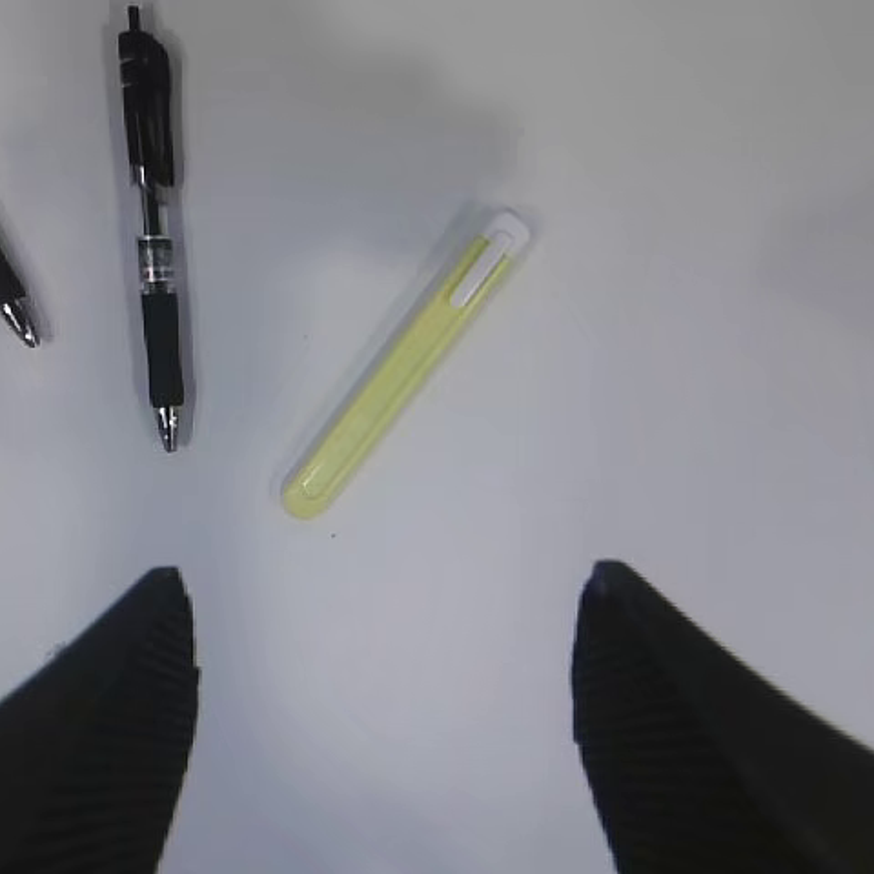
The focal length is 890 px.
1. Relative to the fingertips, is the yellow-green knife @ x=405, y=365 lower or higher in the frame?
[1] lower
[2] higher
[2] higher
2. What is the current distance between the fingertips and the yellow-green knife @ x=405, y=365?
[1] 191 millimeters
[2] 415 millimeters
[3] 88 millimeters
[1] 191 millimeters
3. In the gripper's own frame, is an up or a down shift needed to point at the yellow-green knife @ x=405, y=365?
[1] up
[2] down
[2] down
